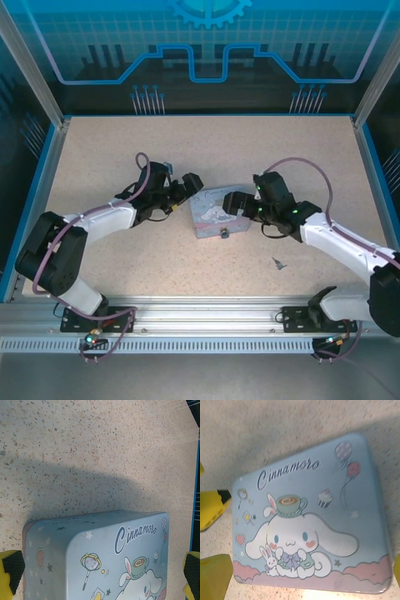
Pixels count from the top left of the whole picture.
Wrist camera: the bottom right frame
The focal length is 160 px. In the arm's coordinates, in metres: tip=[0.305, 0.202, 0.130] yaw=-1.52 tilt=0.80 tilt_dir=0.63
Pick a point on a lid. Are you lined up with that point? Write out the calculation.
Lid: pixel (313, 521)
Where the gripper would land, going straight down: (340, 553)
Gap right in the image: about -0.023 m
Gap up in the image: about 0.027 m
Image right, in the arm's axes = (cos(yaw), sin(yaw)) = (cos(-1.52), sin(-1.52)) = (0.051, -0.999)
Image up, in the arm's axes = (-sin(yaw), cos(yaw)) = (0.999, 0.051)
Move = gap right * image right + gap up * image up = -0.023 * (0.051, -0.999) + 0.027 * (0.999, 0.051) = (0.026, 0.024) m
New position = tip + move = (0.305, 0.202) + (0.026, 0.024) = (0.331, 0.226) m
Length of the move = sqrt(0.026^2 + 0.024^2) = 0.035 m
Lined up (within 0.02 m)? 0.035 >= 0.02, so no
